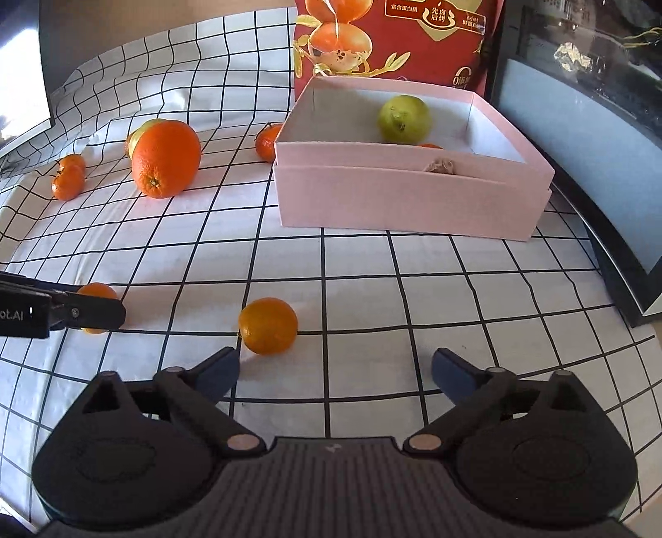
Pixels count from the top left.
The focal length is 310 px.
> I'd like the distance from the camera to the spot at pixel (523, 92).
The image puts the spot at pixel (523, 92) at a depth of 26.9 cm.
> Distance of the spot at pixel (292, 119) from the lens?
The spot at pixel (292, 119) appears at a camera distance of 21.7 cm.
> What's the camera's distance to the spot at pixel (288, 412)?
The distance between the lens and the spot at pixel (288, 412) is 13.8 cm.
> Estimate depth: the spot at pixel (314, 186).
In camera coordinates, the spot at pixel (314, 186) has a depth of 19.3 cm.
